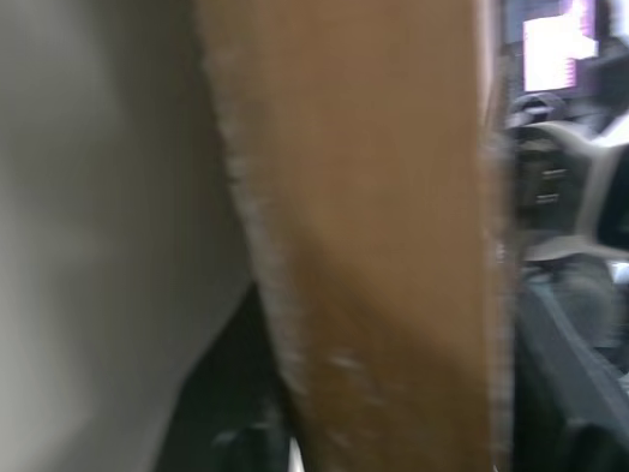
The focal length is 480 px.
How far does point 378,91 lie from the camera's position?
53mm

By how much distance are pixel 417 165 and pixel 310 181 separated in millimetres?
12

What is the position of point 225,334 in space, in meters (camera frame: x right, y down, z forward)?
(-0.013, 0.014, 0.067)

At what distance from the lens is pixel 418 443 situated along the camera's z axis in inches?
2.34

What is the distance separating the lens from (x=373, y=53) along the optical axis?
0.052 metres

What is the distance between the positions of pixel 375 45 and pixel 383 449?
0.050 meters

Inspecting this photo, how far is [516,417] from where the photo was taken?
6.1 cm

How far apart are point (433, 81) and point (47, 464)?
7.3cm

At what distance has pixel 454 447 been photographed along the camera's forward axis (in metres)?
0.059

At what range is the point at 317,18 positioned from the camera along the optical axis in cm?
5.2

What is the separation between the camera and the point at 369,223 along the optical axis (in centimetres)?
5.4

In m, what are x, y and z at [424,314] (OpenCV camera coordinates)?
(0.013, 0.009, 0.056)

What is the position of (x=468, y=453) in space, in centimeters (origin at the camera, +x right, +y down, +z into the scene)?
(2.0, 2.8, 6.0)

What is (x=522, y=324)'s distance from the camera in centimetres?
6.6

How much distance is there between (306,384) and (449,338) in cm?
1.9

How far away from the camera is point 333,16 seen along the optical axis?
5.2cm

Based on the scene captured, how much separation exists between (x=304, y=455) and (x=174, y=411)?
1.9cm
